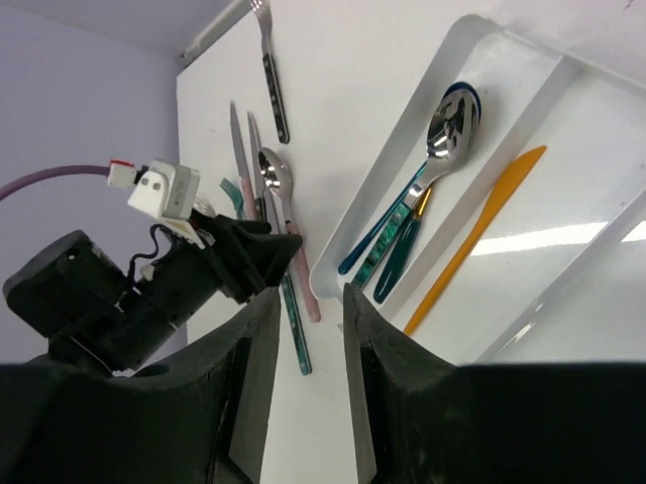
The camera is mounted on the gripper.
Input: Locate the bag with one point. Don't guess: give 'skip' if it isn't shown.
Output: skip
Input: Give the pixel coordinates of a teal handle. Don't guess: give 'skip' if it isn't shown.
Output: [451, 120]
Input: Which way should I jog the tool to line it up with the orange plastic knife seen at [474, 235], left or right? Tell me briefly. Don't guess: give 'skip' if it isn't shown.
Output: Right.
